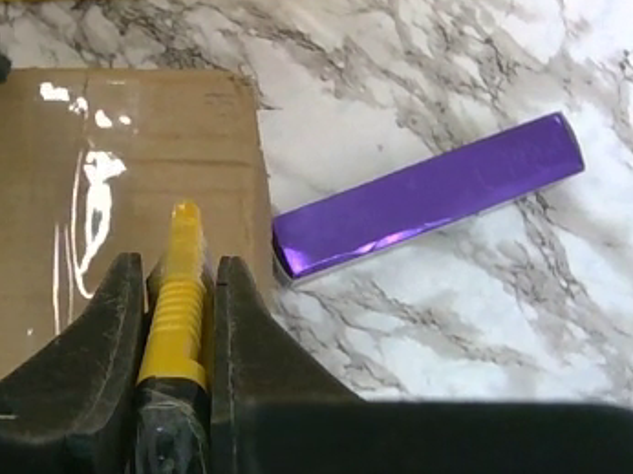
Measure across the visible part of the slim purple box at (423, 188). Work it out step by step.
Physical size ~ 3.9 cm
Edge pixels: (414, 164), (437, 226)
Apparent size = sqrt((437 - 414)**2 + (226 - 164)**2) = 66 px
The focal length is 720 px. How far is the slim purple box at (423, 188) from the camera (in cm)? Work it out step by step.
Depth = focal length * physical size / apparent size = 720 * 3.9 / 66 = 42.5 cm
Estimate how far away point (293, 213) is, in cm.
42.3
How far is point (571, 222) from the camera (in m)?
0.46
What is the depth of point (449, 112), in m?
0.48
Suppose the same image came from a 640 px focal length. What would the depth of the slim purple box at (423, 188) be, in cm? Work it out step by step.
Depth = focal length * physical size / apparent size = 640 * 3.9 / 66 = 37.8 cm
